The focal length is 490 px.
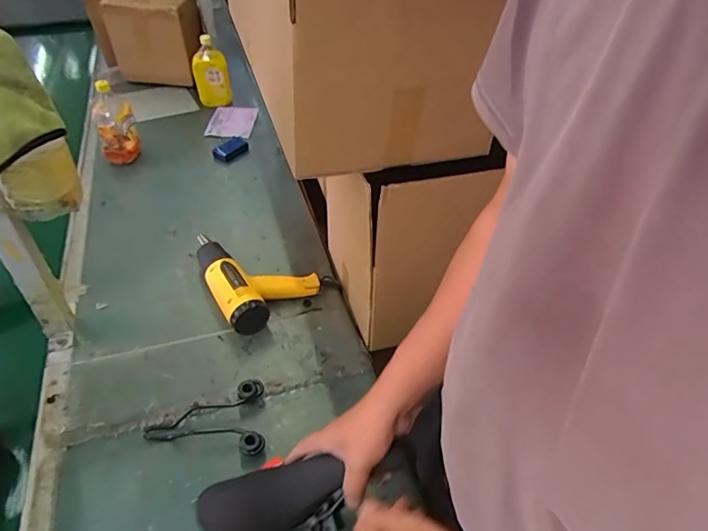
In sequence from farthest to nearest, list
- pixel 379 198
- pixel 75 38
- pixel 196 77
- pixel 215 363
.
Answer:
pixel 75 38 > pixel 196 77 > pixel 215 363 > pixel 379 198

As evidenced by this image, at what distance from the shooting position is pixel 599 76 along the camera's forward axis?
22.4cm

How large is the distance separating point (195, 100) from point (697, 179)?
1594mm

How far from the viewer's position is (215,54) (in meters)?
1.463

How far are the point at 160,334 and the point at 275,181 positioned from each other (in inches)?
20.19

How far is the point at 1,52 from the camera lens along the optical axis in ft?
2.100

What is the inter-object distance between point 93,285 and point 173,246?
0.180 meters

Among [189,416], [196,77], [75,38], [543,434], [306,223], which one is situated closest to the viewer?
[543,434]

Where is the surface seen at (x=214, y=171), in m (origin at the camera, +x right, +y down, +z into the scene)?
(-0.371, -0.248, 1.307)

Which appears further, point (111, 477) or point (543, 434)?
point (111, 477)

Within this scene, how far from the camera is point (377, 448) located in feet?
1.761

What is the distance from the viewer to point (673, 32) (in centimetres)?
18.8

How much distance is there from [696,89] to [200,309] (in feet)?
3.034

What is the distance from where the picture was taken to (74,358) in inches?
33.51

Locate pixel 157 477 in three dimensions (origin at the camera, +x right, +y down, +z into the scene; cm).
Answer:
(-28.9, 31.2, 72.8)

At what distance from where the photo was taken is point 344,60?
0.568 meters

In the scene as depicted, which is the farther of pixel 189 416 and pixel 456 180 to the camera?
pixel 189 416

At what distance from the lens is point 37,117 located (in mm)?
652

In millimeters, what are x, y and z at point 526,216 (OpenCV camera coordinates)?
(95, -27, 272)

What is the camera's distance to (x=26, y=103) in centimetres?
64.5

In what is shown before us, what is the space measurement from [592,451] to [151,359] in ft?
2.610

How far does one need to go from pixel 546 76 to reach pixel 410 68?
0.383 m

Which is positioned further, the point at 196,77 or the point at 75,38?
the point at 75,38
